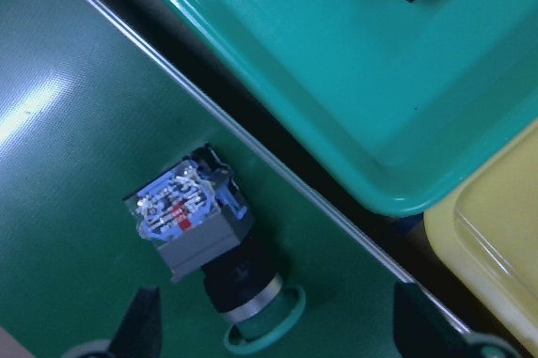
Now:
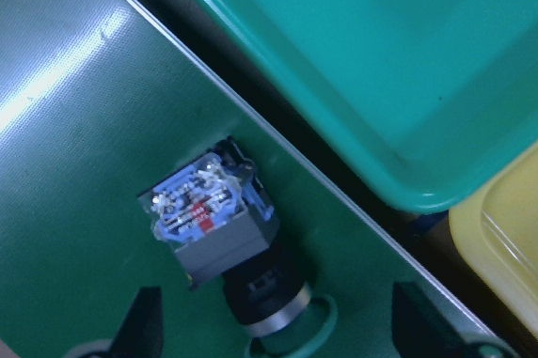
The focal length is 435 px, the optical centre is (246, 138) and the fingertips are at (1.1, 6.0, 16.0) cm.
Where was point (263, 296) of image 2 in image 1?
[238, 287]
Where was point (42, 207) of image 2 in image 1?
[41, 210]
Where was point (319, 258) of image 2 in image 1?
[291, 252]
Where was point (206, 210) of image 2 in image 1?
[184, 212]
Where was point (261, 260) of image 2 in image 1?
[235, 254]
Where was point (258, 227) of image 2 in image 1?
[230, 226]
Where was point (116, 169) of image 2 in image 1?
[106, 175]
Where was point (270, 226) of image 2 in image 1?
[242, 225]
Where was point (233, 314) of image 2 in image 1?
[212, 303]
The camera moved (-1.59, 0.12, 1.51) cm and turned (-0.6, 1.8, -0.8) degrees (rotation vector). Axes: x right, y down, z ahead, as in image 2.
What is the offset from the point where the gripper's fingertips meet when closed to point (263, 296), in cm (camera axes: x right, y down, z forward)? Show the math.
Match in image 1: (238, 287)
Lens distortion: small
Without the rotation = (238, 287) rotated by (0.6, -1.8, 0.8) degrees = (222, 282)
Disparity in x = 222 - 263 = -41 px
Pixels from centre = 222 - 246 = -24 px
Depth = (focal length * move right - pixels from centre * move ahead) / disparity = (435 * (-1.59) - (-24) * 1.51) / (-41) = (-691.65 - (-36.24)) / (-41) = -655.41 / (-41) = 16.0 cm
Right of the camera = (x - centre x) * depth / focal length = (263 - 246) * 16.0 / 435 = 0.6 cm
Down from the camera = (y - centre y) * depth / focal length = (296 - 138) * 16.0 / 435 = 5.8 cm
Offset = (right, down, depth) - fingertips = (0.6, 5.8, 16.0) - (1.1, 6.0, 16.0) = (-0.5, -0.2, 0.0) cm
Between the fingers? yes
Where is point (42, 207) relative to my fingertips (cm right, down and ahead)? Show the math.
Match in image 1: (41, 210)
Lens distortion: small
Without the rotation = (41, 210) rotated by (0.6, -1.8, 0.8) degrees = (23, 203)
Disparity in x = 23 - 42 = -19 px
Pixels from centre = 23 - 246 = -223 px
Depth = (focal length * move right - pixels from centre * move ahead) / disparity = (435 * (-1.59) - (-223) * 1.51) / (-19) = (-691.65 - (-336.73)) / (-19) = -354.92 / (-19) = 18.7 cm
Right of the camera = (x - centre x) * depth / focal length = (42 - 246) * 18.7 / 435 = -8.8 cm
Down from the camera = (y - centre y) * depth / focal length = (207 - 138) * 18.7 / 435 = 3.0 cm
Offset = (right, down, depth) - fingertips = (-8.8, 3.0, 18.7) - (1.1, 6.0, 16.0) = (-9.9, -3.0, 2.7) cm
Between the fingers? no
